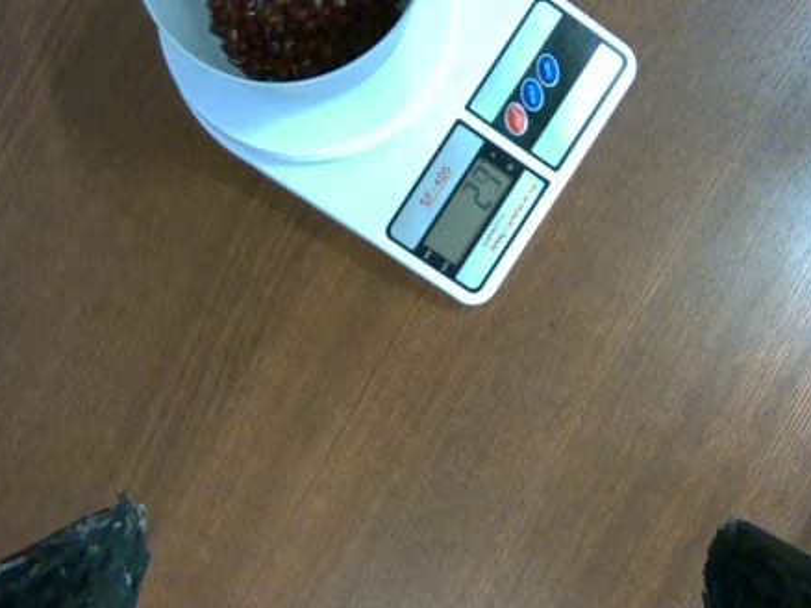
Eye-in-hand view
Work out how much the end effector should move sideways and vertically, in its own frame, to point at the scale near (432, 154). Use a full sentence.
The alignment correction needed for the scale near (432, 154) in the gripper frame is 0.2 centimeters to the left and 2.2 centimeters up.
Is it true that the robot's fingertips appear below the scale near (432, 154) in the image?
Yes.
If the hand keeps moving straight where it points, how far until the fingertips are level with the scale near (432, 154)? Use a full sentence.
Along where the gripper points, the separation between its tips and the scale near (432, 154) is 23.2 centimeters.
